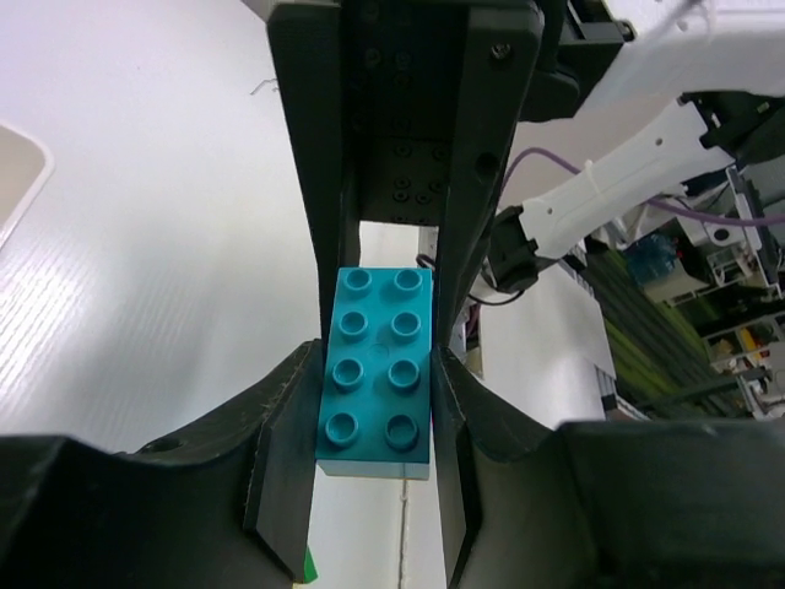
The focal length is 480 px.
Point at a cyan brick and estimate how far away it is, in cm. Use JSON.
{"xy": [375, 368], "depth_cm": 14.1}
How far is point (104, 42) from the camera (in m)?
0.431
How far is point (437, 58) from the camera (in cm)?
15.3
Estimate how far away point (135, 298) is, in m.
0.355
